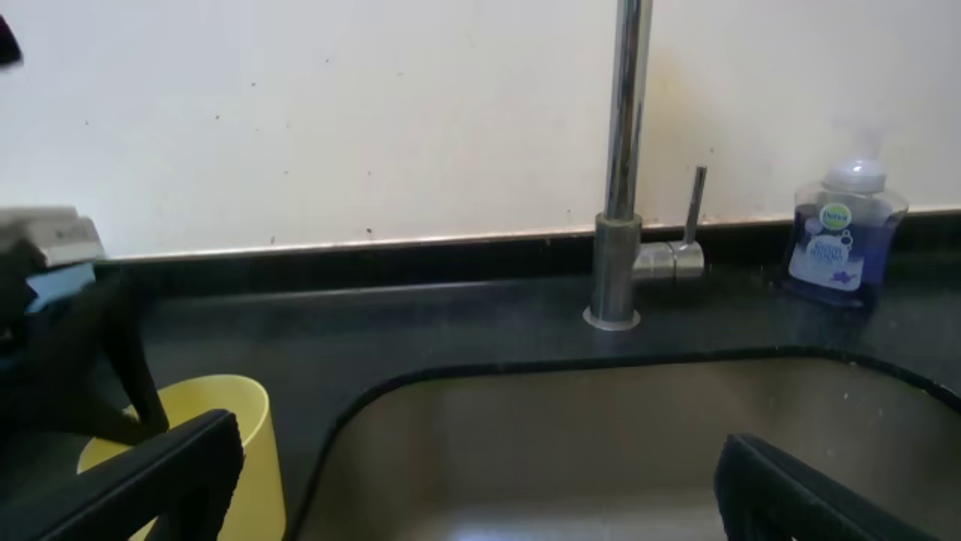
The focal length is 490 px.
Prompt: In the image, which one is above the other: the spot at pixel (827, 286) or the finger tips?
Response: the spot at pixel (827, 286)

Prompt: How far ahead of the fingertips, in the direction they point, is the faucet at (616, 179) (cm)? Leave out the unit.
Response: 30.2

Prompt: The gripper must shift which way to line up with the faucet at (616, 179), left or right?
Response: right

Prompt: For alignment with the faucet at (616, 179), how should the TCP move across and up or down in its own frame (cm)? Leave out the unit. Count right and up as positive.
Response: 10.1, -3.8

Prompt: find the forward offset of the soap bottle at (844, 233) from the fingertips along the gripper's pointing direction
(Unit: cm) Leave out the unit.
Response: 31.4

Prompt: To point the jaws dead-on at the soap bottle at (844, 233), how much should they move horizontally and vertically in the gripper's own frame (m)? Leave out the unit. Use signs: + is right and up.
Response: 0.302, -0.087

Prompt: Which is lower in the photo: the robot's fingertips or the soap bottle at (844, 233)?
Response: the robot's fingertips

